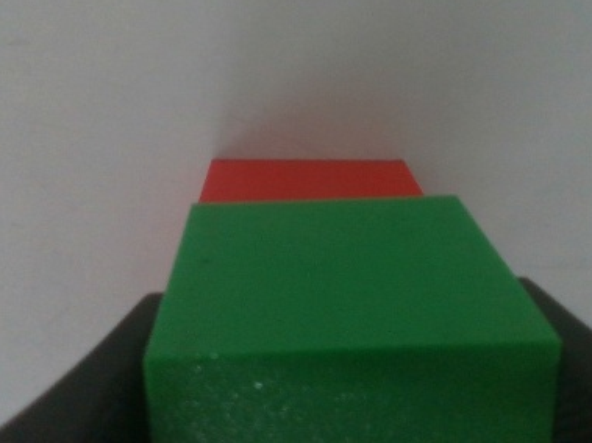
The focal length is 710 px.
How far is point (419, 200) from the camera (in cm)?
13.9
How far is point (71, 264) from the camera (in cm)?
18.5
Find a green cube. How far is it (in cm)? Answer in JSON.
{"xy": [352, 328], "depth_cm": 8.6}
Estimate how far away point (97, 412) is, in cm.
8.0
